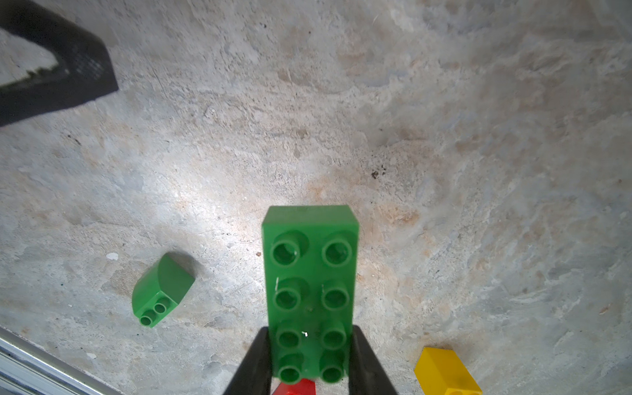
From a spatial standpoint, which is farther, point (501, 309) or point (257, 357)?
point (501, 309)

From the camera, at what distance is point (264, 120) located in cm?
15.5

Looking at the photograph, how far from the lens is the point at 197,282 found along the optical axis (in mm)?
183

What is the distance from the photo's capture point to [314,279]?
7.7 centimetres

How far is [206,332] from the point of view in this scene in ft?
0.644

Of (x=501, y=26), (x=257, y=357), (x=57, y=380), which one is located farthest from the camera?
(x=57, y=380)

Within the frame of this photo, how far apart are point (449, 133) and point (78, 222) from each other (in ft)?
0.935

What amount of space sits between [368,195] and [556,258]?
18.1 centimetres

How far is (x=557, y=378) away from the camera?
246mm

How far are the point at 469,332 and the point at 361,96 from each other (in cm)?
23.1

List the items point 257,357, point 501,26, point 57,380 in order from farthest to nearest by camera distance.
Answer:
point 57,380 > point 501,26 > point 257,357

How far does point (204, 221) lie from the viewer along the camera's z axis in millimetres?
169

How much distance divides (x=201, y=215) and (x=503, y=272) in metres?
0.263

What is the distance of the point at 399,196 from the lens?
0.177 metres

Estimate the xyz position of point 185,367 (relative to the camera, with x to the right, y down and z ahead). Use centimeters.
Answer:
(-13.0, 15.8, 20.6)

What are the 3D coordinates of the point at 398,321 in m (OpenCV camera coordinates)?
(0.078, 0.111, 0.209)

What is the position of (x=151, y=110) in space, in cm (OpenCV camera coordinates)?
(-11.1, -5.4, 14.7)

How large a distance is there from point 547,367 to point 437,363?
14.0cm

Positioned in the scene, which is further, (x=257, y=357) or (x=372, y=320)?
(x=372, y=320)

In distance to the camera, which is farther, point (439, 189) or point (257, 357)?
point (439, 189)

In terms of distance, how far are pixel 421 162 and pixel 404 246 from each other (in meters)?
0.065

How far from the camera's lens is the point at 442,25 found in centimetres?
14.9

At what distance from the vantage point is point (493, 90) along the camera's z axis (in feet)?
0.531
